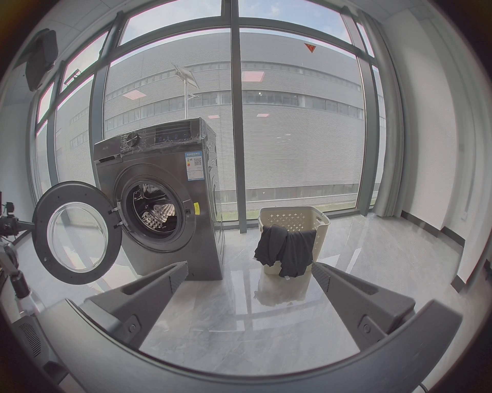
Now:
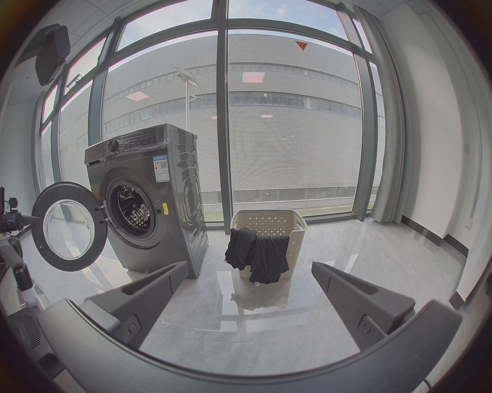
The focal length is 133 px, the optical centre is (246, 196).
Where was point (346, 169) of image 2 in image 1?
[350, 167]
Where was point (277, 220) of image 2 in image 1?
[297, 216]
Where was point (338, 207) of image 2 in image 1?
[340, 204]
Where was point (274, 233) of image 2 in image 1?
[295, 229]
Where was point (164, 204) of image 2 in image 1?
[195, 204]
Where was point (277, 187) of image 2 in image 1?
[289, 185]
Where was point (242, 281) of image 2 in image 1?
[267, 278]
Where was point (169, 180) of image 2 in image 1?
[203, 178]
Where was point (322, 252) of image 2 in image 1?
[335, 245]
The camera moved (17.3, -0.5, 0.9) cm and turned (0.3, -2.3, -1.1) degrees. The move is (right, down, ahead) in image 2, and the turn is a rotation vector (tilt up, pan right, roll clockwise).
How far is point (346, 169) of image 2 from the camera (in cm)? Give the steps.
In image 1: (350, 167)
Lens distortion: too large to triangulate
Estimated depth ≈ 120.1 cm
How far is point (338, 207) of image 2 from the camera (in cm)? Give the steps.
In image 1: (340, 204)
Lens distortion: too large to triangulate
Estimated depth ≈ 133.6 cm
